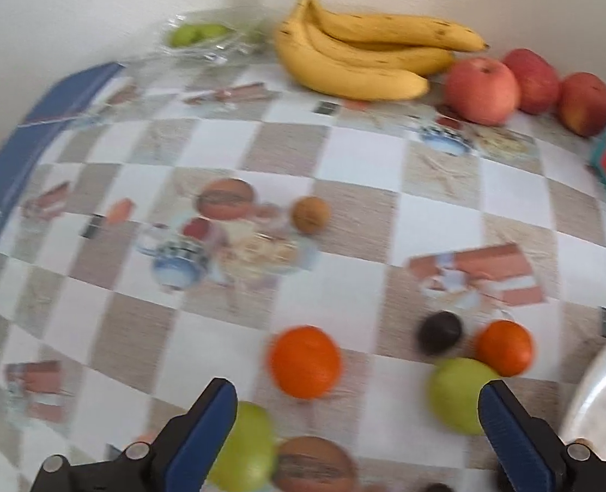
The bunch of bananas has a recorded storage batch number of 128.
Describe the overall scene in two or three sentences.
Various fruits are spread out in front of a pale wall, including a bunch of bananas, some reddish fruits, round orange ones and green ones. A few small dark round items and a small brown one lie among them. Two gripper fingers reach in from the bottom of the view.
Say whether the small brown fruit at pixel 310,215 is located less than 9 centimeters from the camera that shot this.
No
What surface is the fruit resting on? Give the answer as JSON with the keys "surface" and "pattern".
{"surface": "table covered with a tablecloth", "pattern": "checked, with printed pictures"}
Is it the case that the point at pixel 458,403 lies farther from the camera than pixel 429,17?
No
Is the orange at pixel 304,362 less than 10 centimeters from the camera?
No
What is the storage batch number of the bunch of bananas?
The bunch of bananas has batch number 128.
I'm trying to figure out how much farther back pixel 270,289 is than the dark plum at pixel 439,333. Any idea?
Around 4.9 centimeters
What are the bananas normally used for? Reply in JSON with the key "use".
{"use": "eating"}
